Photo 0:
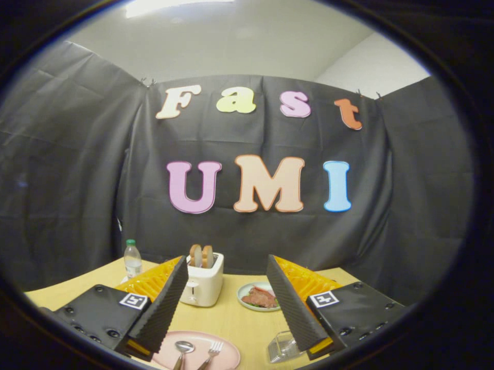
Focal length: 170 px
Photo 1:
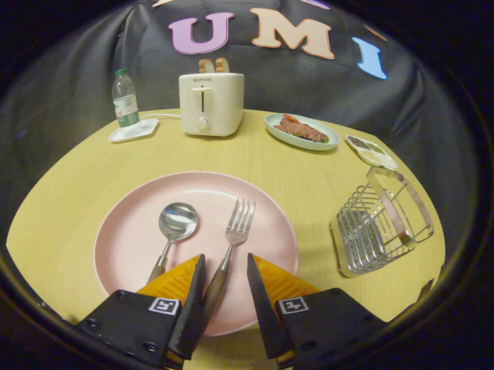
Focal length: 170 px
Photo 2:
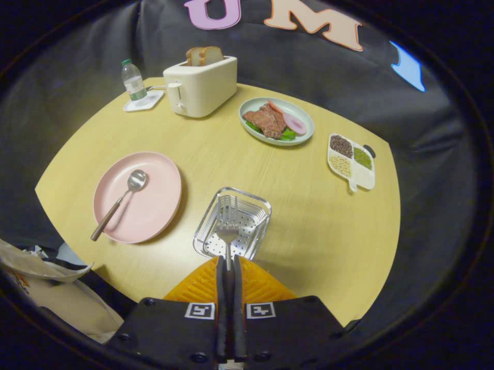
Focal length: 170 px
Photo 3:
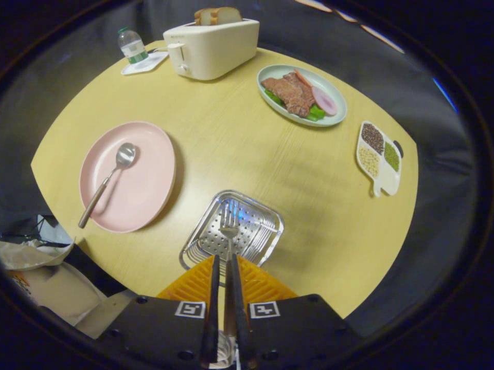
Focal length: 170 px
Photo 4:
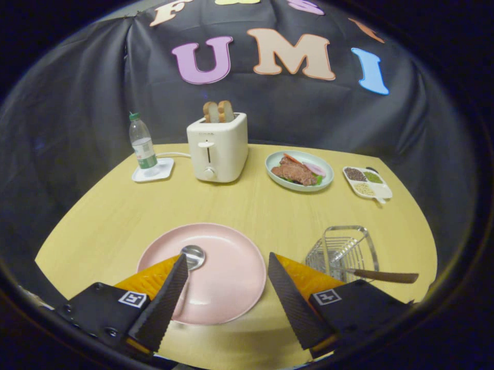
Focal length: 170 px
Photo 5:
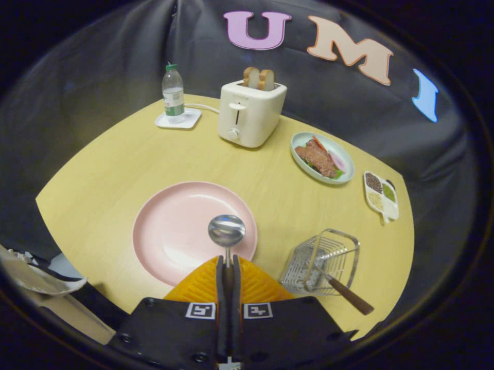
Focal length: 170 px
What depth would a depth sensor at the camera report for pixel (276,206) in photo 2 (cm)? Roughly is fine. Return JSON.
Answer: {"result_cm": 32}
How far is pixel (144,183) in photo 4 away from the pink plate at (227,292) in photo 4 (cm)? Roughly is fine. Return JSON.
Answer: {"result_cm": 43}
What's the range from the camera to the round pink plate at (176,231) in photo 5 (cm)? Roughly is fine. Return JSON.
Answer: {"result_cm": 26}
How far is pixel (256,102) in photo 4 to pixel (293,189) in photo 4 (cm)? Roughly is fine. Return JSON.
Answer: {"result_cm": 45}
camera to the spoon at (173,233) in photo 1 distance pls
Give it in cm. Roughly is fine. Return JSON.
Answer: {"result_cm": 16}
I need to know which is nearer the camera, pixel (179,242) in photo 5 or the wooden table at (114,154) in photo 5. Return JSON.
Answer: {"result": "pixel (179,242) in photo 5"}
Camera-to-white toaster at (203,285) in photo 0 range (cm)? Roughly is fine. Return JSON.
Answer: {"result_cm": 38}
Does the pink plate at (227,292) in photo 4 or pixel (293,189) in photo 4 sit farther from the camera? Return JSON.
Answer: {"result": "pixel (293,189) in photo 4"}
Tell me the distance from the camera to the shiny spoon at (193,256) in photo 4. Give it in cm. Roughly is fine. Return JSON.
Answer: {"result_cm": 25}
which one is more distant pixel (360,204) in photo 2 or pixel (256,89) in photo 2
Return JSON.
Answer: {"result": "pixel (256,89) in photo 2"}
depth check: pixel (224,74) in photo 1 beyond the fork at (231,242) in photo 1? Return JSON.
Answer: {"result": true}
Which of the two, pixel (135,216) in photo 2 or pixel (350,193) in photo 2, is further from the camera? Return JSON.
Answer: {"result": "pixel (350,193) in photo 2"}
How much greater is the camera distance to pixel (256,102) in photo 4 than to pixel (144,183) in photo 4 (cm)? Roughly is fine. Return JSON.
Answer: {"result_cm": 17}
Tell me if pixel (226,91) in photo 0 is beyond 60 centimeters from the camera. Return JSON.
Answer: {"result": true}
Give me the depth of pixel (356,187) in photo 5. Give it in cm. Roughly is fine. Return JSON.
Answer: {"result_cm": 40}
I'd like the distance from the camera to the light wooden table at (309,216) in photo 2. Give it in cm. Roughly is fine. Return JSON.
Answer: {"result_cm": 31}
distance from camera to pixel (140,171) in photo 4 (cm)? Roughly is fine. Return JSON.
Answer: {"result_cm": 50}
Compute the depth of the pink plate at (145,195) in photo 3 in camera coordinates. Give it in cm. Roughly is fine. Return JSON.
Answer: {"result_cm": 24}
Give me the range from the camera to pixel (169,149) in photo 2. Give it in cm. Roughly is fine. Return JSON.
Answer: {"result_cm": 36}
